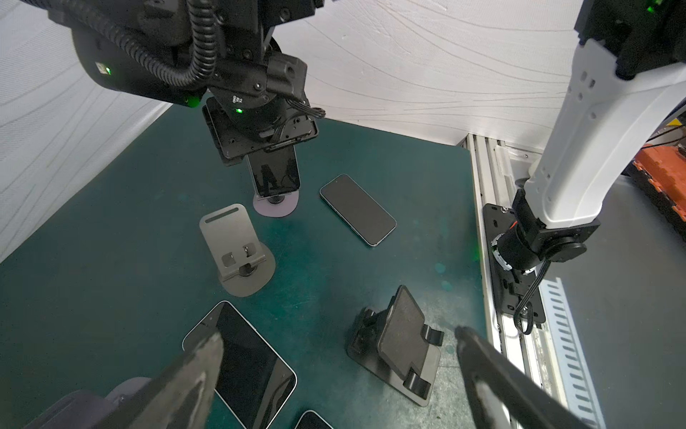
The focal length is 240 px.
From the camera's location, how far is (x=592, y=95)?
20.6 cm

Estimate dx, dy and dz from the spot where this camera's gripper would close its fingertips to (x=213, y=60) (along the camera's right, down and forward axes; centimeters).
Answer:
(-7.5, -13.2, 4.7)

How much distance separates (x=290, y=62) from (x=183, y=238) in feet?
1.157

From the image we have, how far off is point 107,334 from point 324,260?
300mm

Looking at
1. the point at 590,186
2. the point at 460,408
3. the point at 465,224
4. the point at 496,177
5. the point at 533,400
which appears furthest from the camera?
the point at 496,177

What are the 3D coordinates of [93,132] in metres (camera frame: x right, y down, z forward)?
(-0.459, -0.130, 0.448)

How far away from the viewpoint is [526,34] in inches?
17.17

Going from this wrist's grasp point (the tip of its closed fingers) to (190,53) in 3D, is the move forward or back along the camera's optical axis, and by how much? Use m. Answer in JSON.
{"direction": "forward", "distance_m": 0.050}

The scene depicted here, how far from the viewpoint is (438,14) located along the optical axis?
0.444m

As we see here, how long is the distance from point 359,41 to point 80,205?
59.8 cm

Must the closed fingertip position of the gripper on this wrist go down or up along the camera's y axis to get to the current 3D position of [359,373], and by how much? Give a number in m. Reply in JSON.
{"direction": "down", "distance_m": 0.153}

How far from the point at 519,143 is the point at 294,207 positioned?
1.849 ft

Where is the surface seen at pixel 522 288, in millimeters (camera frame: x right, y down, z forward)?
(289, 120, 378)

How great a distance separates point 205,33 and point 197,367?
14.9cm

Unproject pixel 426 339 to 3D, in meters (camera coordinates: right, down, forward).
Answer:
(0.103, 0.146, 0.284)

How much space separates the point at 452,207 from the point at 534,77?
0.296m

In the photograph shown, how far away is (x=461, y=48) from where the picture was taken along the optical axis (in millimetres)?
473

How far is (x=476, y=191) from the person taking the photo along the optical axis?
0.500 m

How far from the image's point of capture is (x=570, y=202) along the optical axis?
10.39 inches

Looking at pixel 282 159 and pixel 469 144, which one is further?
pixel 469 144

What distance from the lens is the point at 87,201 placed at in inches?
16.48

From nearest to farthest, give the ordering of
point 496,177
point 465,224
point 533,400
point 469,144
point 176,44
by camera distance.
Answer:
1. point 533,400
2. point 176,44
3. point 465,224
4. point 496,177
5. point 469,144

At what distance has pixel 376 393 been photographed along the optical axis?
30.3 centimetres

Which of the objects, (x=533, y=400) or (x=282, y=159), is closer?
(x=533, y=400)

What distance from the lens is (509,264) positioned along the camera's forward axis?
38.9 cm

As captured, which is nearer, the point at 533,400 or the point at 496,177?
the point at 533,400

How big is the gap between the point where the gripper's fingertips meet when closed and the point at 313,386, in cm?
26.4
